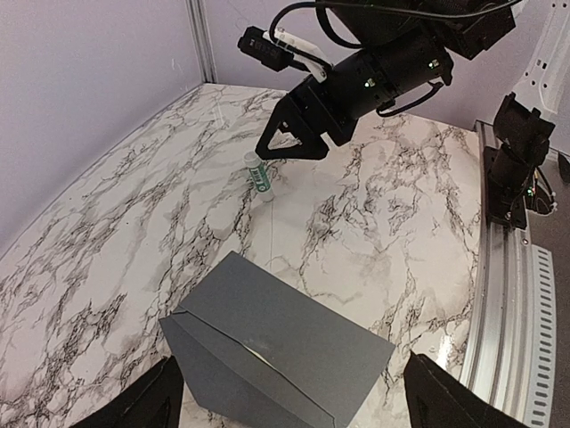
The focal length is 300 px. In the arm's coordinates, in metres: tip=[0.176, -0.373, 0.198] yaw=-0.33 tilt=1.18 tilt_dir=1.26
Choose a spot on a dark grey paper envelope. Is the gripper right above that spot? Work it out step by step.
Dark grey paper envelope: at (268, 358)
Spot straight below the gripper: (302, 420)
Gap right in the picture ≈ -0.031 m
Gap up in the picture ≈ 0.061 m
Picture right, in the arm's axes = (cos(yaw), sin(yaw)) = (cos(-0.33), sin(-0.33)) = (0.946, -0.324)
Picture up, in the arm's axes = (-sin(yaw), cos(yaw)) = (0.324, 0.946)
Move = gap right × picture right + gap up × picture up = -0.031 × (0.946, -0.324) + 0.061 × (0.324, 0.946) = (-0.010, 0.068) m
Goal = tip + move = (0.176, -0.373) + (-0.010, 0.068) = (0.166, -0.305) m
Length of the move = √((-0.010)² + 0.068²) = 0.069 m
Lined up (within 0.02 m)? 0.069 ≥ 0.02, so no
